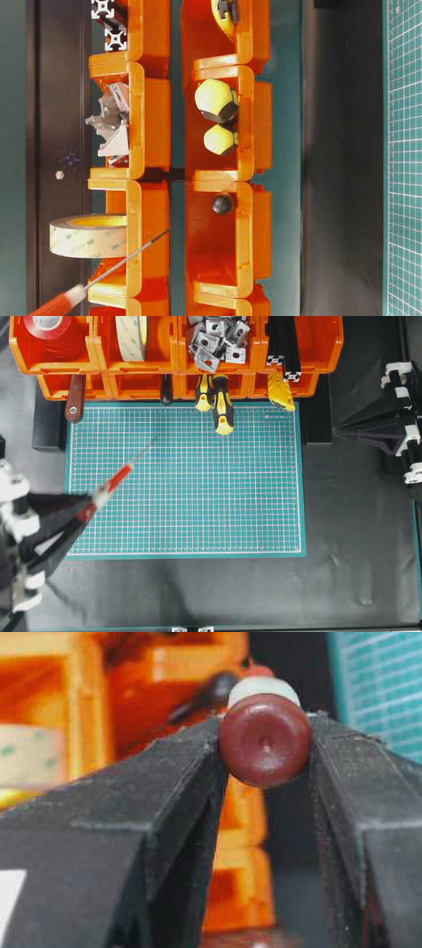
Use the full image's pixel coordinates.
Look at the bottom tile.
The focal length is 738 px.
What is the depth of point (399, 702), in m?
0.527
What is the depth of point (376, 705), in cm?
54.1
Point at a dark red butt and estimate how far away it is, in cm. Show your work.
Position in the image: (265, 741)
Edge pixels: (265, 693), (265, 787)
Apparent span = 787 - 693 = 94 px
Physical span ≈ 1.8 cm
Distance from the camera = focal length × physical span / apparent span = 738 × 1.8 / 94 = 14.1 cm
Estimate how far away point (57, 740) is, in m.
0.343
